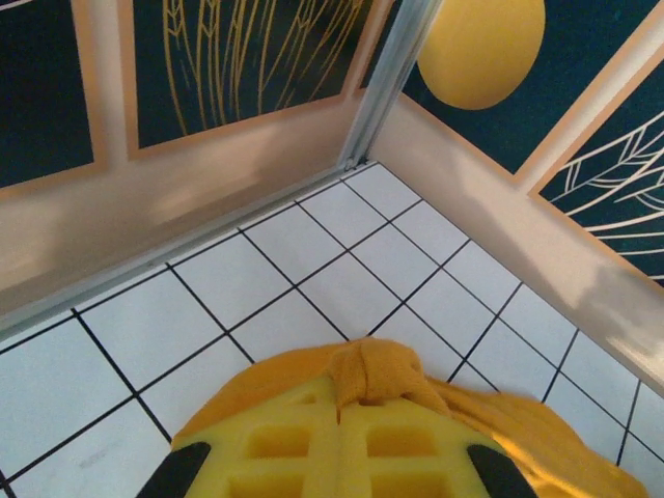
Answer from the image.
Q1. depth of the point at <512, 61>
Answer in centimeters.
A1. Roughly 52.3 cm.

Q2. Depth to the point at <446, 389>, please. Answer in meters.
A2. Its depth is about 0.431 m.

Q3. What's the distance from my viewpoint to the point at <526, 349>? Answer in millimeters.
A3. Its depth is about 535 mm.

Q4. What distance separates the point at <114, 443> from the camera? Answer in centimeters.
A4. Looks like 33.0 cm.

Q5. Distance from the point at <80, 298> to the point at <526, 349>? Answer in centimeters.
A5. I'd say 52.6 cm.

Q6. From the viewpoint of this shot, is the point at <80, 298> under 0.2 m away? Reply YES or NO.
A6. NO.

